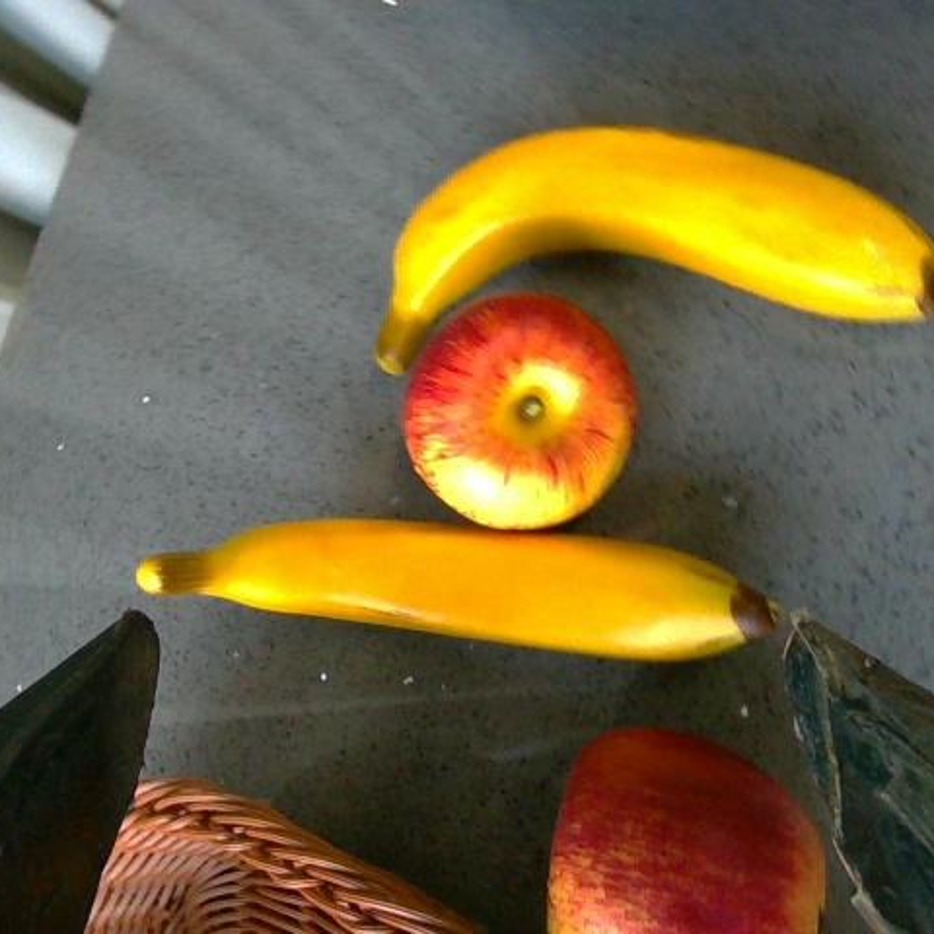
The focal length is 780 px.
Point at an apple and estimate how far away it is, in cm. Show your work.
Position in the image: (687, 837)
Opposite edges: (555, 830), (814, 830)
Span in pixels = 814 − 555 = 259 px
True span ≈ 6.3 cm
Depth = focal length × true span / span in pixels = 780 × 6.3 / 259 = 19.0 cm
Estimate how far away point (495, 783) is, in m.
0.274
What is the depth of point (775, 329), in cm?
25.2
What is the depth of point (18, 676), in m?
0.445
